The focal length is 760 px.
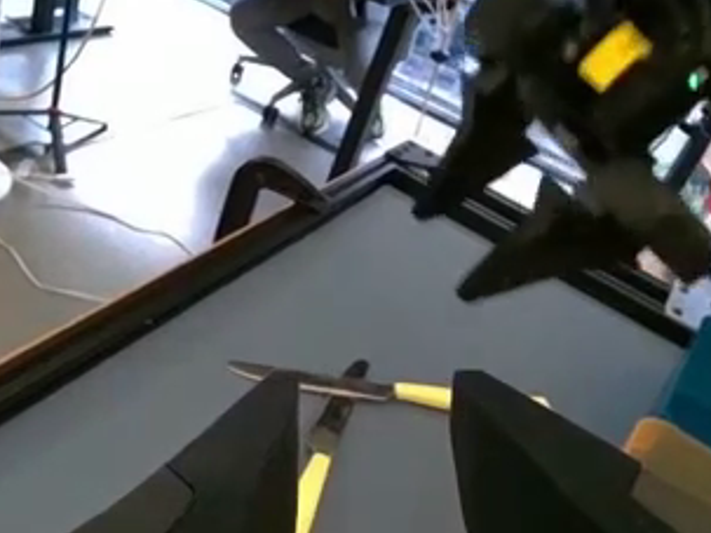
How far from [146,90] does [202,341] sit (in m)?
2.577

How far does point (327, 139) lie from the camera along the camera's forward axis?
2915mm

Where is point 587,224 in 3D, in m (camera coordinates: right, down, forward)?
(0.098, -0.018, 0.331)

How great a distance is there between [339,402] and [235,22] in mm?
2302

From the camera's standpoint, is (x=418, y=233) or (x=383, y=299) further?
(x=418, y=233)

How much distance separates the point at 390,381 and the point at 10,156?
1990mm

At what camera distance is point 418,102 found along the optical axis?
11.150ft

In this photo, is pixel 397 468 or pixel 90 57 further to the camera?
pixel 90 57

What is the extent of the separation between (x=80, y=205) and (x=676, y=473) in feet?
6.259

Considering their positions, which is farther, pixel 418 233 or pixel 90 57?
pixel 90 57

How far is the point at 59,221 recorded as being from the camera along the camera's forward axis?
197.5cm

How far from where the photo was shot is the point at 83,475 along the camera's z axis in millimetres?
360

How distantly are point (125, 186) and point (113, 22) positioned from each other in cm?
139.8

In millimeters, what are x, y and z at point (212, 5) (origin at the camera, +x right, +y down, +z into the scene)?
(-676, -1222, 3524)

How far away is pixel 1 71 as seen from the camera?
2567 mm

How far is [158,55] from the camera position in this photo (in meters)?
3.153

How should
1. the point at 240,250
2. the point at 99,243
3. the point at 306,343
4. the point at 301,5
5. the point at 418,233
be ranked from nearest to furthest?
the point at 306,343
the point at 240,250
the point at 418,233
the point at 99,243
the point at 301,5

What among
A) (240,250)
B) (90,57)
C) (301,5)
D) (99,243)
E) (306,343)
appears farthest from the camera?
(90,57)

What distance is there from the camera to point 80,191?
213.1 centimetres

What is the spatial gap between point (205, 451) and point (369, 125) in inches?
96.13

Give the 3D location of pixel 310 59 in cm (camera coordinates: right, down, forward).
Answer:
(-15.6, -70.1, 258.0)

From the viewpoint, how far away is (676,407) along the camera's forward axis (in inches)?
23.54

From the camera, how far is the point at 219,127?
2776 mm
